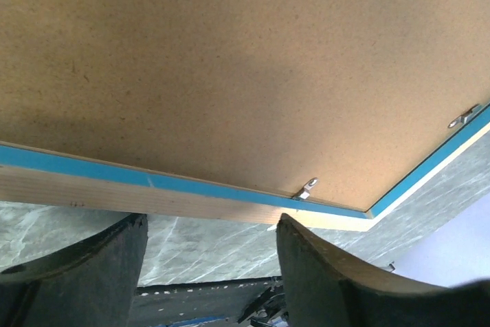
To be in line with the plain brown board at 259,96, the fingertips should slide 23 mm to the right.
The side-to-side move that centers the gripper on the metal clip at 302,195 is 61 mm to the right.
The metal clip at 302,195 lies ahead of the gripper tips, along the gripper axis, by 30 mm.
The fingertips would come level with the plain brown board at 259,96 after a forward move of 21 mm.
